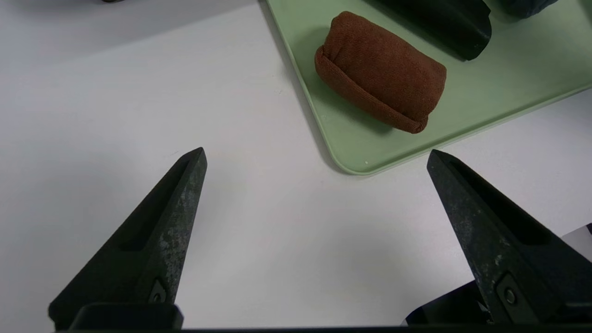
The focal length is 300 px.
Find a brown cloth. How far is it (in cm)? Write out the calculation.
Position in the image: (383, 75)
Endpoints: (324, 43), (436, 104)
Apparent span = √((436 − 324)² + (104 − 43)²) = 128 px
True span ≈ 11.3 cm
Distance from the camera = focal length × true span ÷ apparent span = 300 × 11.3 ÷ 128 = 26.5 cm
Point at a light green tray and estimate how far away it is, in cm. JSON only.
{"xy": [531, 68], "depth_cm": 34.3}
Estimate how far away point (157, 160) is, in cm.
29.5
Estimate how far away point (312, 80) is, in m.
0.319
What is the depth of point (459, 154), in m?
0.321
